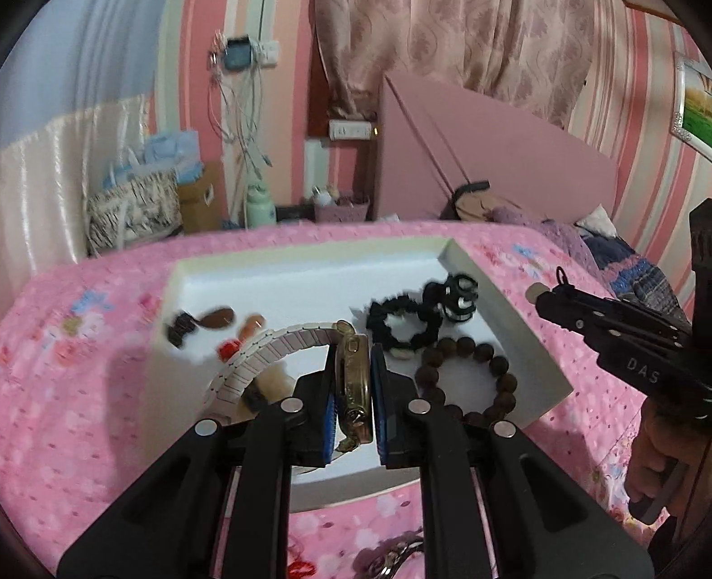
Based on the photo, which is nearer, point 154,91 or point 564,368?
point 564,368

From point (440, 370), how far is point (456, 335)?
0.049 metres

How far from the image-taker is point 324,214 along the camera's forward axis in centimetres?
94.3

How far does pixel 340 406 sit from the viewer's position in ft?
0.268

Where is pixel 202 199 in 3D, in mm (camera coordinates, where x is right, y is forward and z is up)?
(-435, 672, 252)

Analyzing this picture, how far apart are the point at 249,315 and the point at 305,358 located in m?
0.073

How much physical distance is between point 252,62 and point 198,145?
334 millimetres

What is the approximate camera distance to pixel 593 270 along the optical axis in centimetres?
70.9

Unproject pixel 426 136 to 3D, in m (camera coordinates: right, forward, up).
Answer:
(0.243, 0.834, 0.526)

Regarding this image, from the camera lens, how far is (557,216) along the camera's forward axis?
122.2cm

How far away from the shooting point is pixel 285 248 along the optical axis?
0.927ft

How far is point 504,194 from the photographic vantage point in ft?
3.444

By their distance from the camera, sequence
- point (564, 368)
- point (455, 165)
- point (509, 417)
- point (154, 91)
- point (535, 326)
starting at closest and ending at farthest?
point (509, 417) → point (564, 368) → point (535, 326) → point (154, 91) → point (455, 165)

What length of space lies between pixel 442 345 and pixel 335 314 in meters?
0.103

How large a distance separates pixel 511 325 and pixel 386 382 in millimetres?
221

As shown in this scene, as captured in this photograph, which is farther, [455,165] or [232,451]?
[455,165]

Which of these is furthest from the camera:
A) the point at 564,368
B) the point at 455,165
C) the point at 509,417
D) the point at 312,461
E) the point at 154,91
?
the point at 455,165

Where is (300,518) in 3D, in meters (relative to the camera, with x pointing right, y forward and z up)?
(-0.034, 0.127, -0.143)

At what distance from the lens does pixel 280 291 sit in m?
0.277

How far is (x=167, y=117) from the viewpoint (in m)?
0.633

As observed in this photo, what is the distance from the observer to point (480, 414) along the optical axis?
0.597ft

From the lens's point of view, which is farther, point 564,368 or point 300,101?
point 300,101

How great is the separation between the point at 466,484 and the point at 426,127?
3.285 feet
